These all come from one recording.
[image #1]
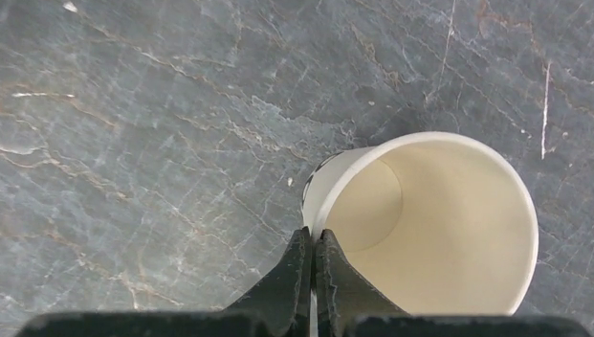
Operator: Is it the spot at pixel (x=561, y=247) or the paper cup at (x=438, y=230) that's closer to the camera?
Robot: The paper cup at (x=438, y=230), by the look of it.
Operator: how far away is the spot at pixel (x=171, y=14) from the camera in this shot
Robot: Roughly 0.250 meters from the viewpoint.
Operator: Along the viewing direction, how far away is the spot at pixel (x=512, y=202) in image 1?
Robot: The depth is 0.155 meters.
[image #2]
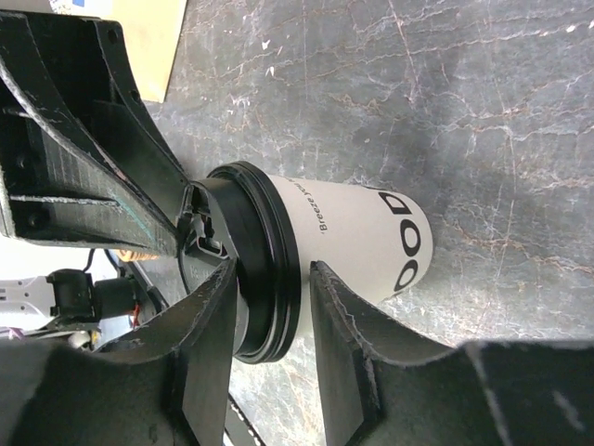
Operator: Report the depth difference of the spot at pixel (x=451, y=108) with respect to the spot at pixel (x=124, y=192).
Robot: Roughly 0.036 meters farther from the camera.
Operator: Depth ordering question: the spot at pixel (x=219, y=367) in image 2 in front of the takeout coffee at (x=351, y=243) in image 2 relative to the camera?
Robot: Yes.
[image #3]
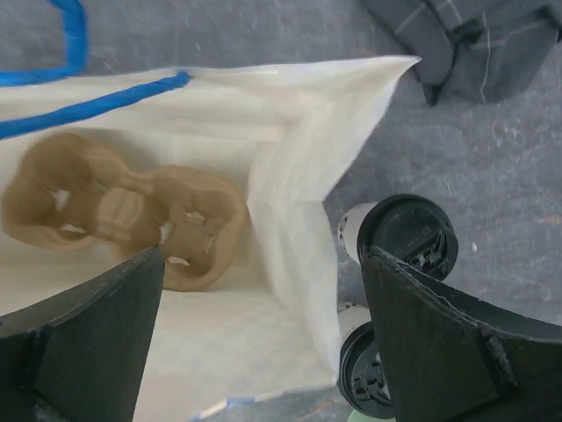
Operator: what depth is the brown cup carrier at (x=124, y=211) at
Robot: 0.353 meters or so.
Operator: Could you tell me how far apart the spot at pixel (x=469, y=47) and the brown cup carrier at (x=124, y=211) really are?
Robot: About 0.409 meters.
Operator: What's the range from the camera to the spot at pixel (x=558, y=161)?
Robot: It's roughly 0.491 meters from the lens.
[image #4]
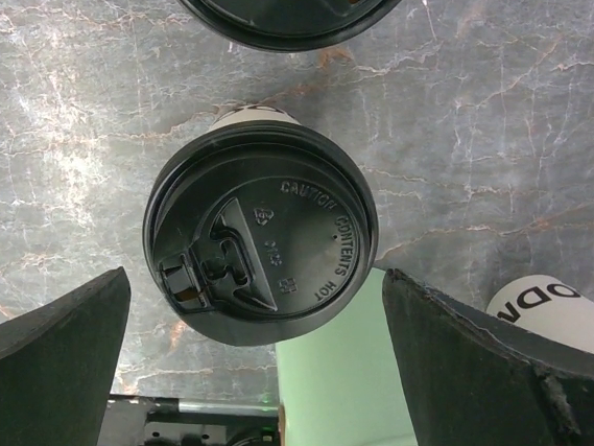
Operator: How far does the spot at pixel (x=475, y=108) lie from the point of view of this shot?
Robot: Close to 0.271 meters.
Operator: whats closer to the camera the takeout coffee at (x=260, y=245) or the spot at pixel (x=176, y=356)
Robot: That would be the takeout coffee at (x=260, y=245).
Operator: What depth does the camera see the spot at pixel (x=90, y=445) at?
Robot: About 0.111 meters from the camera.
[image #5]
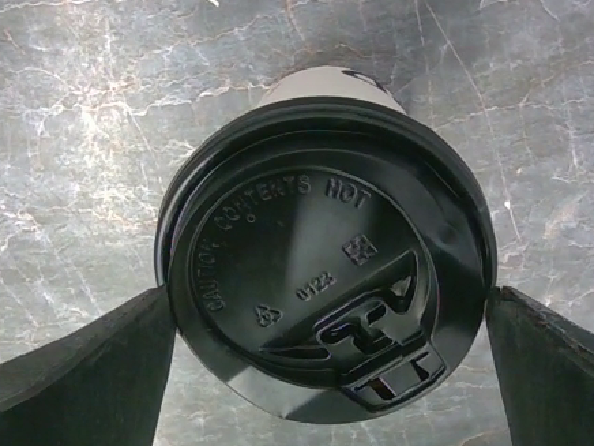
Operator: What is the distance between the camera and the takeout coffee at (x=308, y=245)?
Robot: Roughly 0.140 meters.
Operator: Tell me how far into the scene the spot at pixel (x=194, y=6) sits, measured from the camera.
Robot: Around 0.230 meters.
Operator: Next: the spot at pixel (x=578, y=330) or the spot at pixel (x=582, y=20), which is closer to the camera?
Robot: It's the spot at pixel (x=578, y=330).
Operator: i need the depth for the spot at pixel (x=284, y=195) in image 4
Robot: 0.155 meters or so.
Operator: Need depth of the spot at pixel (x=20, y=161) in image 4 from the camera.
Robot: About 0.254 meters.
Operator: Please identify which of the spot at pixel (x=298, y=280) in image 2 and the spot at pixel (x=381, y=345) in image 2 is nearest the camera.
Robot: The spot at pixel (x=381, y=345) in image 2 is closer to the camera.
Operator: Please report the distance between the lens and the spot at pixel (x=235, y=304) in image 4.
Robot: Around 0.172 meters.
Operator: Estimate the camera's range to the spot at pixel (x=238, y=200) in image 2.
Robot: 0.157 meters or so.
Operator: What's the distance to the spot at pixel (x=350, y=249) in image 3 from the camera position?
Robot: Estimated at 0.384 meters.
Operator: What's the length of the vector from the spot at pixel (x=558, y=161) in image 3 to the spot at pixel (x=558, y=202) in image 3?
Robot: Around 0.052 meters.
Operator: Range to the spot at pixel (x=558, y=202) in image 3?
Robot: Depth: 0.495 meters.
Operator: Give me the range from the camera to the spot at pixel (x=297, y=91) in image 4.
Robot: It's roughly 0.255 meters from the lens.
